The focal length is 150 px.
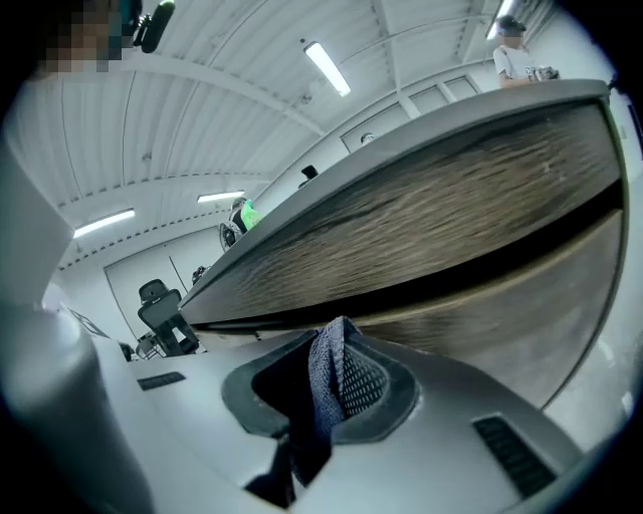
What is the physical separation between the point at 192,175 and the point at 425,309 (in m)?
3.614

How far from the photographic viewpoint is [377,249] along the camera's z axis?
7.2cm

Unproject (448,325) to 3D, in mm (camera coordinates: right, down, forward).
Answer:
(77, 42, 72)

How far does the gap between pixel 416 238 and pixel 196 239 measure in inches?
202.59

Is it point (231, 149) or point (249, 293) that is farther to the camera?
point (231, 149)

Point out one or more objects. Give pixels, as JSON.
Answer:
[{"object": "cloth", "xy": [331, 377]}, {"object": "door", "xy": [502, 311]}]

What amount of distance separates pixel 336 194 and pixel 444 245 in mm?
57

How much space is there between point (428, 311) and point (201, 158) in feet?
10.932

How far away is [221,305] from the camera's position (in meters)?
0.169

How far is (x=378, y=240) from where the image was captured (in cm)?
7.1

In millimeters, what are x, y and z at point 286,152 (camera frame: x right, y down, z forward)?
(-858, -2584, 3254)

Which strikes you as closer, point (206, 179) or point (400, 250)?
point (400, 250)

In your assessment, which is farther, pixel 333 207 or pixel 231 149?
pixel 231 149

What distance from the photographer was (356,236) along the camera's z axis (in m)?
0.075

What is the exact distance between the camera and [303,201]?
7.7 cm

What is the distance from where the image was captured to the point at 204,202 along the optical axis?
3.226m

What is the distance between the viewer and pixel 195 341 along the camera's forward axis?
1.262 meters

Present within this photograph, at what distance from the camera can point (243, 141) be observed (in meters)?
2.189
